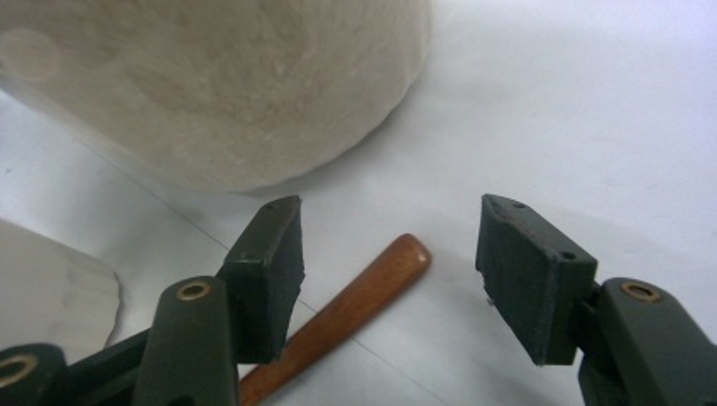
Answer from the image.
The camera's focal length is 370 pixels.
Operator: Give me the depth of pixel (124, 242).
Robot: Around 18.3 cm.
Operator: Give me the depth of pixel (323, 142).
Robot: Around 13.3 cm.
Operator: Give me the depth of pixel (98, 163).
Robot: Around 22.4 cm.
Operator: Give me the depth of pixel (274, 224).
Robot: Around 8.6 cm.
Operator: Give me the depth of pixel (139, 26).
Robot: Around 8.2 cm.
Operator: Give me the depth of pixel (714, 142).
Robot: Around 12.4 cm.
